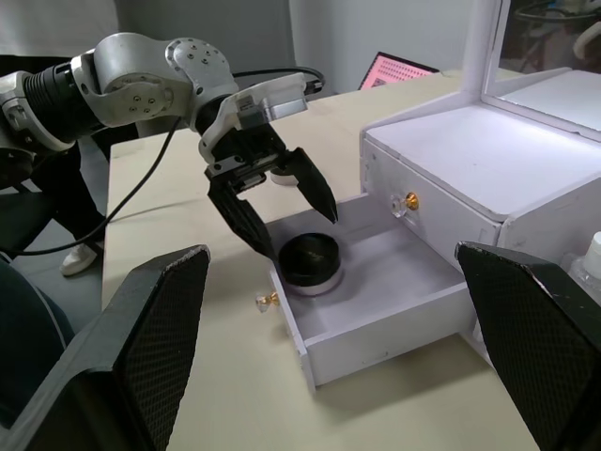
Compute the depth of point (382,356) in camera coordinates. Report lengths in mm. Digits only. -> 263
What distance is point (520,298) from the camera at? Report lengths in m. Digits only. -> 0.076
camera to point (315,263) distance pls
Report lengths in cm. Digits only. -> 30.4
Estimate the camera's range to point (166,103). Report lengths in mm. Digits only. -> 302
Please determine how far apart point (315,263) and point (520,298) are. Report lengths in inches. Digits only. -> 9.1
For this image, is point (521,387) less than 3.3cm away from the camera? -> no
